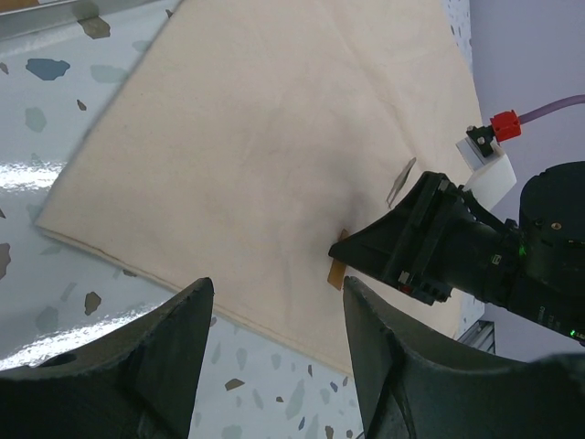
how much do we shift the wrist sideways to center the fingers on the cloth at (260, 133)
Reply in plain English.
It comes to 2.1 cm left.
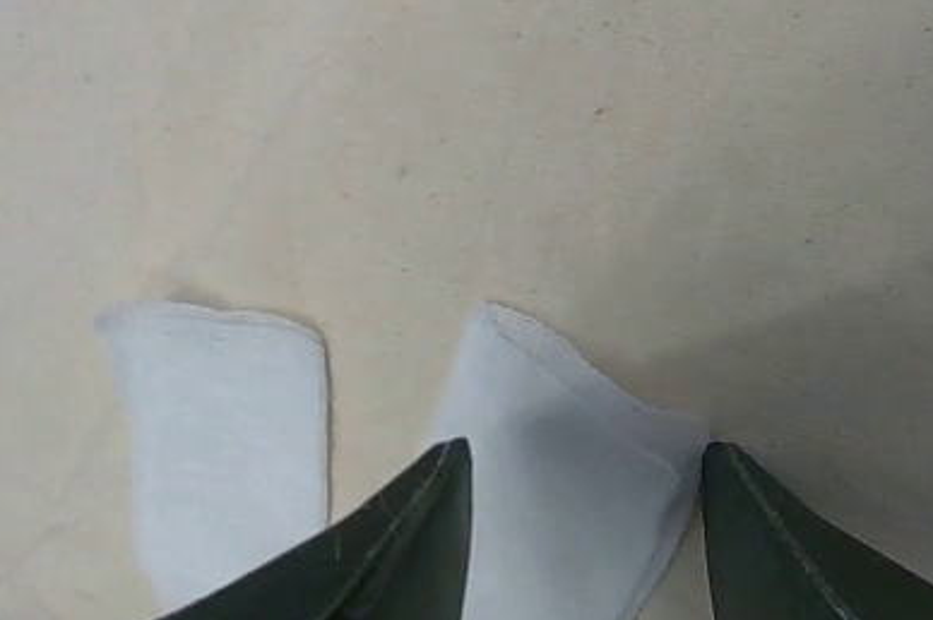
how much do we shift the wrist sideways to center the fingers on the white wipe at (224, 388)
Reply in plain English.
It comes to 7.3 cm left.
